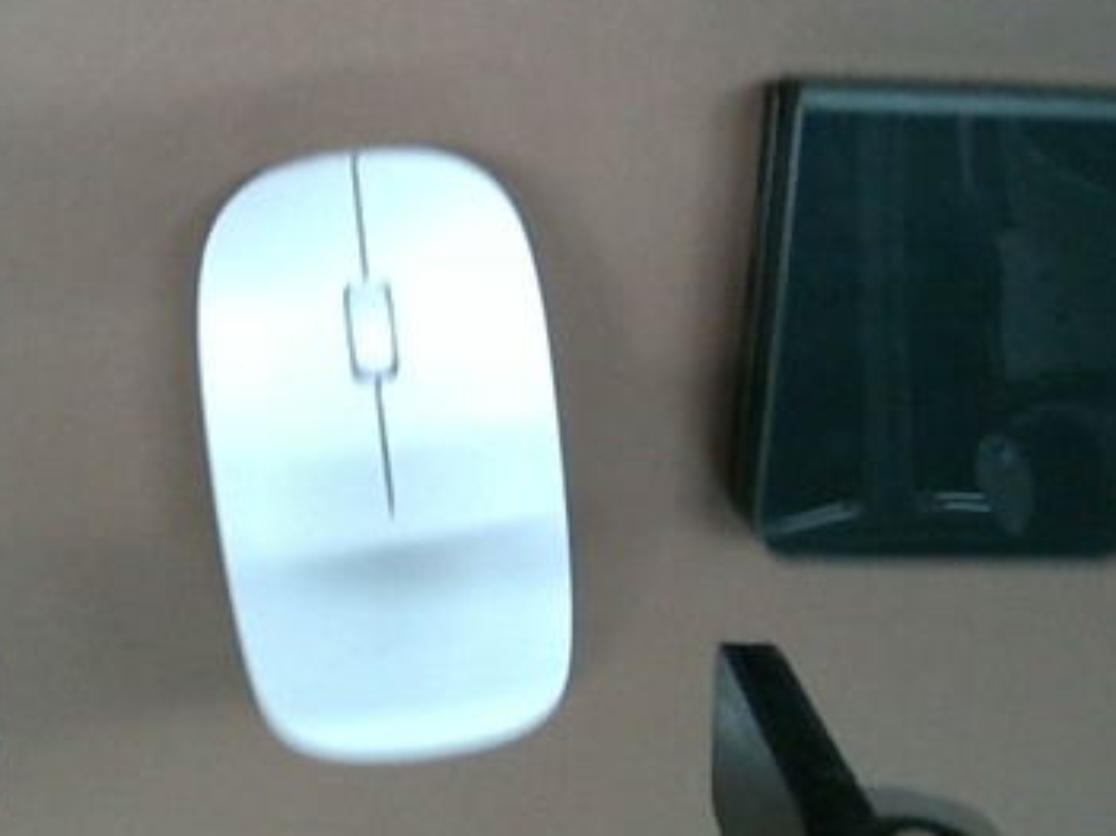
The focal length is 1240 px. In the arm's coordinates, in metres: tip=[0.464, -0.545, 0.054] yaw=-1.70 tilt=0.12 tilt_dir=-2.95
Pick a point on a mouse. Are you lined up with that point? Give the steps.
Mouse: at (379, 414)
Spot straight below the gripper: (357, 566)
Offset right in the picture ≈ 0.005 m
Offset up in the picture ≈ 0.027 m
Picture right, in the arm's axes = (cos(yaw), sin(yaw)) = (cos(-1.70), sin(-1.70)) = (-0.129, -0.992)
Picture up, in the arm's axes = (-sin(yaw), cos(yaw)) = (0.992, -0.129)
Move = offset right × picture right + offset up × picture up = 0.005 × (-0.129, -0.992) + 0.027 × (0.992, -0.129) = (0.026, -0.008) m
New position = tip + move = (0.464, -0.545) + (0.026, -0.008) = (0.490, -0.553) m
Length of the move = √(0.026² + (-0.008)²) = 0.027 m
Lined up (within 0.02 m)? 0.027 ≥ 0.02, so no
